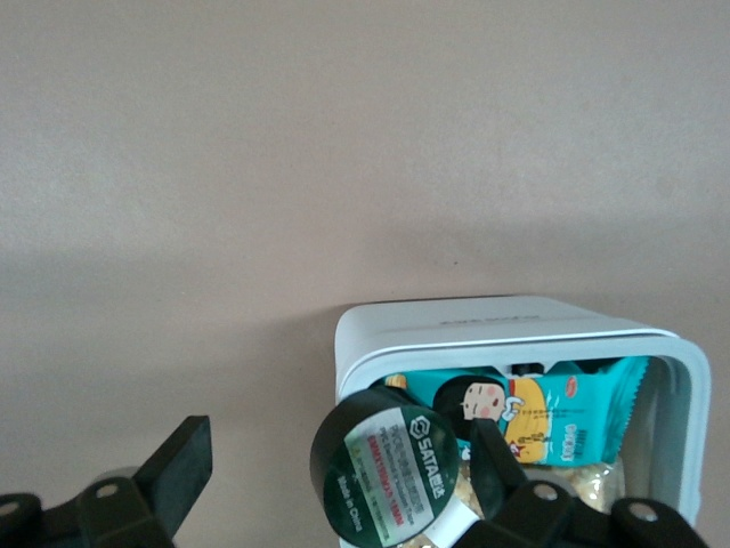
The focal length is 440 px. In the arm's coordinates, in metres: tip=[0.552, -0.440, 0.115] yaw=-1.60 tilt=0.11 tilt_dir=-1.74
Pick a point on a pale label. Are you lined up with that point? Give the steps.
Pale label: at (388, 462)
Spot straight below the gripper: (340, 446)
Error right in the image ≈ 0.015 m
Error up in the image ≈ 0.003 m
Image right, in the arm's axes = (cos(yaw), sin(yaw)) = (cos(-1.60), sin(-1.60)) = (-0.029, -1.000)
Image up, in the arm's axes = (-sin(yaw), cos(yaw)) = (1.000, -0.029)
Move = error right × image right + error up × image up = 0.015 × (-0.029, -1.000) + 0.003 × (1.000, -0.029) = (0.003, -0.015) m
Goal = tip + move = (0.552, -0.440) + (0.003, -0.015) = (0.555, -0.455) m
Distance to move = √(0.003² + (-0.015)²) = 0.015 m
Lined up (within 0.02 m)? 0.015 < 0.02, so yes
